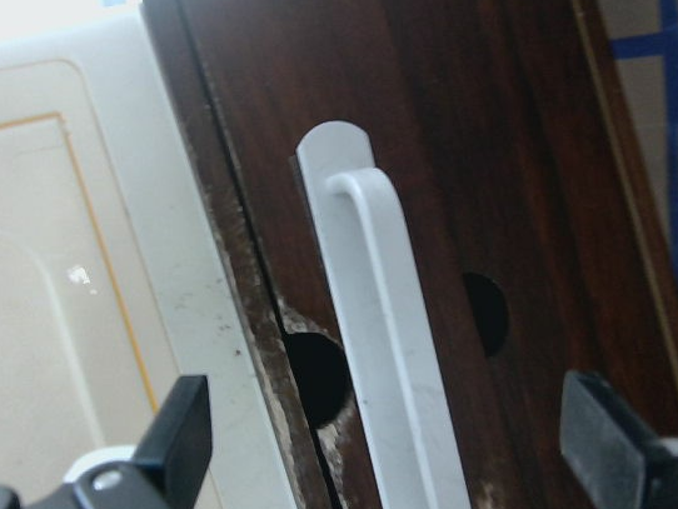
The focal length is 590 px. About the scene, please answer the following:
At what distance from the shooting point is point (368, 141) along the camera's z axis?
229 mm

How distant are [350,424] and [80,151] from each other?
145 mm

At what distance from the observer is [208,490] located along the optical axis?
0.746ft

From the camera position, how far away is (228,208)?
8.76 inches

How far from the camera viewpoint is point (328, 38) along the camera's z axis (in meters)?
0.231

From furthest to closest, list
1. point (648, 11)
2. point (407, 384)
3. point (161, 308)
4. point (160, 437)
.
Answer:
point (648, 11) > point (161, 308) > point (407, 384) > point (160, 437)

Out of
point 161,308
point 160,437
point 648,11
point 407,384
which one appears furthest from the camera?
point 648,11

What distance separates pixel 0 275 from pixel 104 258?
0.035m

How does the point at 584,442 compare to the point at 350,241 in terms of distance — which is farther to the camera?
the point at 350,241

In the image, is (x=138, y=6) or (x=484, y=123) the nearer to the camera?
(x=138, y=6)

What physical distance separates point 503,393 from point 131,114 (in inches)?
7.54

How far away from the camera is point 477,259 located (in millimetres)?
255

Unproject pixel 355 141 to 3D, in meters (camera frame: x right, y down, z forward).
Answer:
(0.007, -0.044, 0.227)

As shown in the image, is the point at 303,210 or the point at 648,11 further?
the point at 648,11

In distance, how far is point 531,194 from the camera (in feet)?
0.863

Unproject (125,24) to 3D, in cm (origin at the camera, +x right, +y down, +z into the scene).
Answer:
(-8.0, -8.7, 21.8)

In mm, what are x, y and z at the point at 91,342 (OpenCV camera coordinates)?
(-91, 32, 217)

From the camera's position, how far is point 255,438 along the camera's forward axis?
0.232m

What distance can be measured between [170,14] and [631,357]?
0.253 metres

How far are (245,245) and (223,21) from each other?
8.5cm

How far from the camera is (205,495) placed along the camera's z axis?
227 mm

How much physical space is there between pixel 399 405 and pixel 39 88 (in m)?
0.175

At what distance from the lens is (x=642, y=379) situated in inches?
11.05
